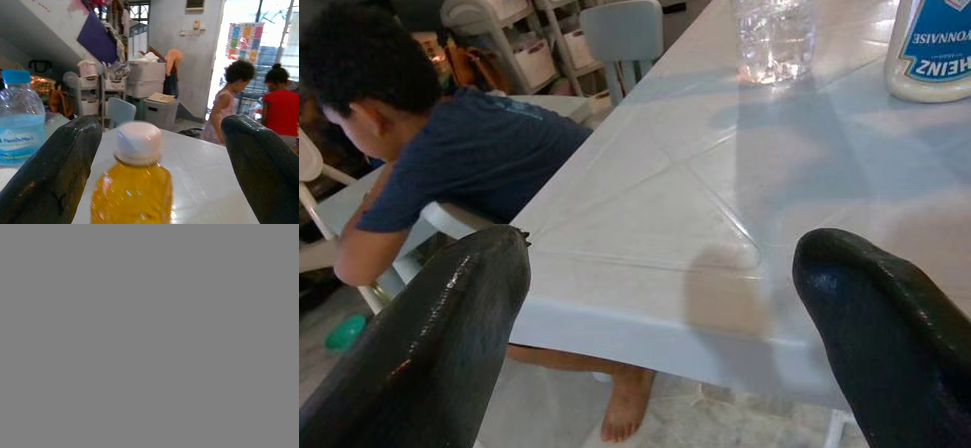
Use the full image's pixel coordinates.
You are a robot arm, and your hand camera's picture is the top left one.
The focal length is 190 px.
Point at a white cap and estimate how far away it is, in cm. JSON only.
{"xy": [139, 142], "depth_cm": 10.7}
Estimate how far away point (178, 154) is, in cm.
51.8
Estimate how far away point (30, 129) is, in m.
0.249
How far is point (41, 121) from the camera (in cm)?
26.3
